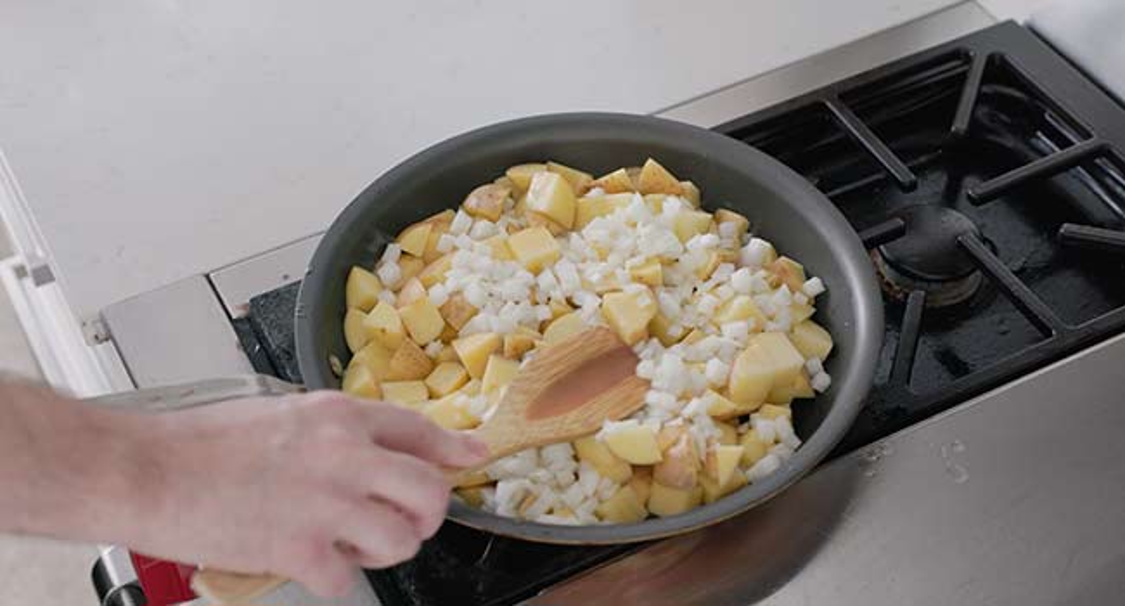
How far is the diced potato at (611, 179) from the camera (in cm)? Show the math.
Edge pixels: (594, 181), (632, 181)
Real span ≈ 3.0 cm
Span in pixels = 632 - 594 = 38 px
Focal length ≈ 1350 px
Distance = focal length · real span / span in pixels = 1350 · 3.0 / 38 = 106.6 cm
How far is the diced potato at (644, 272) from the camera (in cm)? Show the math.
Edge pixels: (629, 272), (663, 272)
Real span ≈ 2.5 cm
Span in pixels = 663 - 629 = 34 px
Distance = focal length · real span / span in pixels = 1350 · 2.5 / 34 = 99.3 cm
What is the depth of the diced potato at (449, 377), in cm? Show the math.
Edge pixels: (427, 390), (466, 370)
Real span ≈ 3.0 cm
Span in pixels = √((466 - 427)² + (390 - 370)²) = 44 px
Distance = focal length · real span / span in pixels = 1350 · 3.0 / 44 = 92.0 cm
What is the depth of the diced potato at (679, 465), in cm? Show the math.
Edge pixels: (682, 434), (683, 489)
Real span ≈ 3.6 cm
Span in pixels = √((683 - 682)² + (489 - 434)²) = 55 px
Distance = focal length · real span / span in pixels = 1350 · 3.6 / 55 = 88.4 cm
